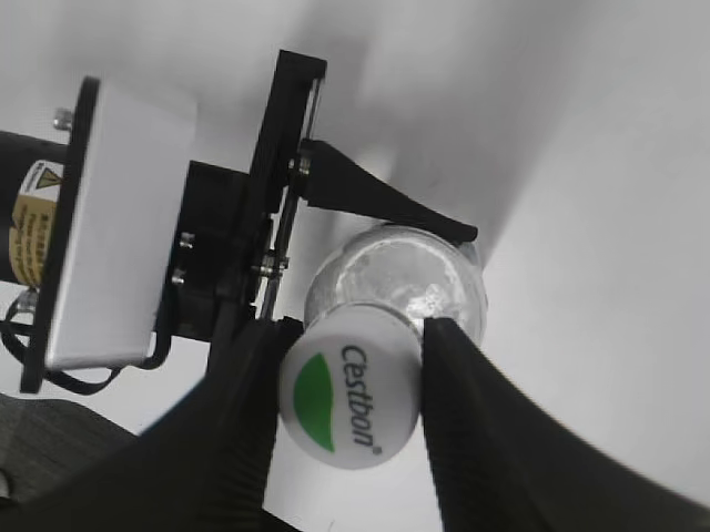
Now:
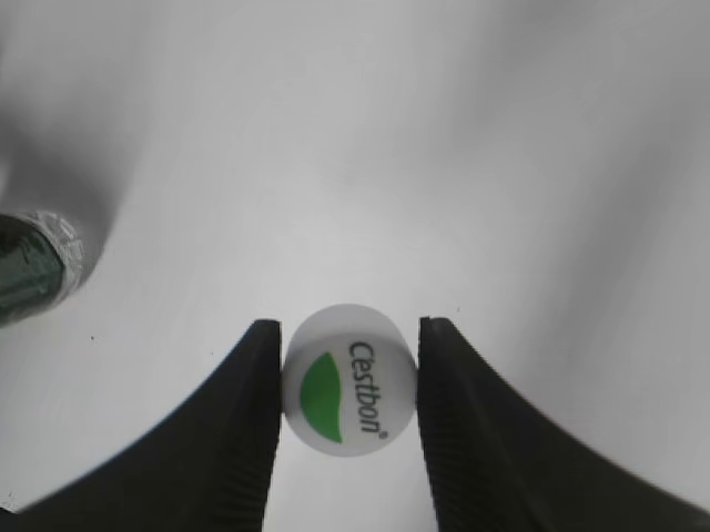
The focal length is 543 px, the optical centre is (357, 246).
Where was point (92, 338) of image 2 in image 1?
hidden
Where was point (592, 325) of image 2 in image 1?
out of view
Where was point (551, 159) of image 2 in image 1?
out of view
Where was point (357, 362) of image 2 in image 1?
moved
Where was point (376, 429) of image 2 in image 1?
moved
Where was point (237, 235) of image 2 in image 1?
[629, 288]
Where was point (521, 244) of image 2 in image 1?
out of view
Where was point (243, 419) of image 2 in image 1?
on the gripper
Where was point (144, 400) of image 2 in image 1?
hidden
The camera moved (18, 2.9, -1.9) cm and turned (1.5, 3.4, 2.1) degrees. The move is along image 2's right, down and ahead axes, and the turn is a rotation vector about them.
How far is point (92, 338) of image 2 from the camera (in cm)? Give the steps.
In image 1: hidden, so can't triangulate
Estimated depth ≈ 31.6 cm
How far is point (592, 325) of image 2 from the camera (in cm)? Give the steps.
In image 1: out of view, so can't triangulate
Estimated depth ≈ 26.9 cm
